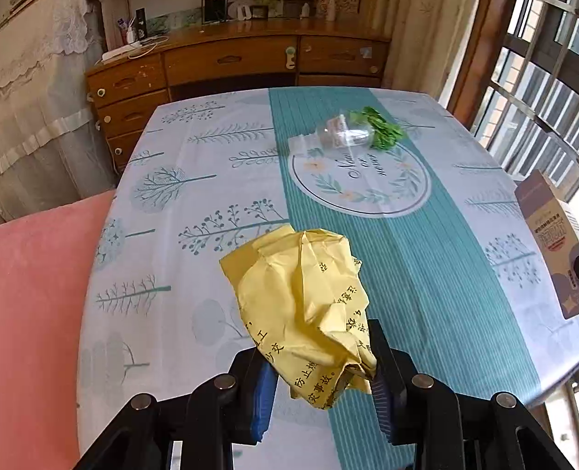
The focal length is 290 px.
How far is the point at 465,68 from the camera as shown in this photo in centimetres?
68.0

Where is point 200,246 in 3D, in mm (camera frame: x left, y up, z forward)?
(97, -11, 300)

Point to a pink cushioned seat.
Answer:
[9,303]

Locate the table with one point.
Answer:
(198, 164)

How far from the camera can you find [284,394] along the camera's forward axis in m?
0.203

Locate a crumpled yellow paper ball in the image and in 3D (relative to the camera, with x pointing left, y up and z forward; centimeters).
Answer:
(304,307), at (-0.5, -2.4, 9.1)

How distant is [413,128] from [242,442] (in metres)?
0.546

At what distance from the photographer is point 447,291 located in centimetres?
26.1

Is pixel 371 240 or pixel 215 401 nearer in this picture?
pixel 215 401

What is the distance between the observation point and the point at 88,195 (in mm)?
1112

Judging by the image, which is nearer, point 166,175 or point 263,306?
point 263,306

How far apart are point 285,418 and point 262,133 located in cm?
40.2

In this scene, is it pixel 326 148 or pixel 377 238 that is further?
pixel 326 148

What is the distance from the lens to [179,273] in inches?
10.92

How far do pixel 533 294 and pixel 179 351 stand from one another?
405mm

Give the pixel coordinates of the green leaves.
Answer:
(378, 127)

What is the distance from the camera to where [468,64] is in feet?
2.191

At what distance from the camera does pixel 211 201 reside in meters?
0.344

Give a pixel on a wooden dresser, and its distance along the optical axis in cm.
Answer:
(235, 63), 89.8 cm

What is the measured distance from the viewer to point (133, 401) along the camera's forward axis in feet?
0.208

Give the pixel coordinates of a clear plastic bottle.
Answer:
[337,134]

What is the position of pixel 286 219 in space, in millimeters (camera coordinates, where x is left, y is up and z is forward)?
(4, 17, 321)

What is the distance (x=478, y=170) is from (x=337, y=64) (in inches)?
30.21
